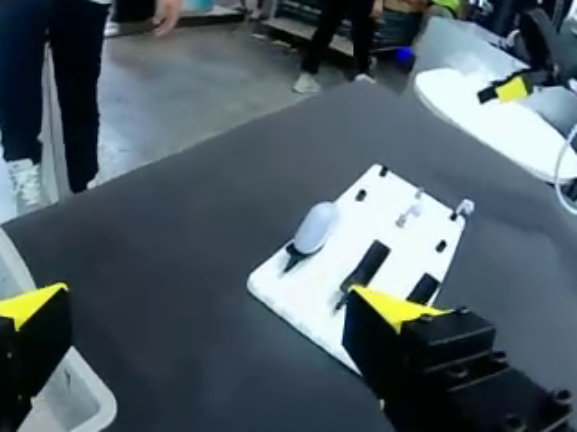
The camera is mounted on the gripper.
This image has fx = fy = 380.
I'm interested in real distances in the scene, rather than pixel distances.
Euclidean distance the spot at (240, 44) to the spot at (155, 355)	3.01 metres.
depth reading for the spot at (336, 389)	0.27 metres.
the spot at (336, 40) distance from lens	2.81 metres.
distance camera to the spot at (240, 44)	2.85 metres.
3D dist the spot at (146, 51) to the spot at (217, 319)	2.54 metres.
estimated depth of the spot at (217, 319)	0.29 metres.
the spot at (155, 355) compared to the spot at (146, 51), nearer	The spot at (155, 355).
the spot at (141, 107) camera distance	1.77 metres.
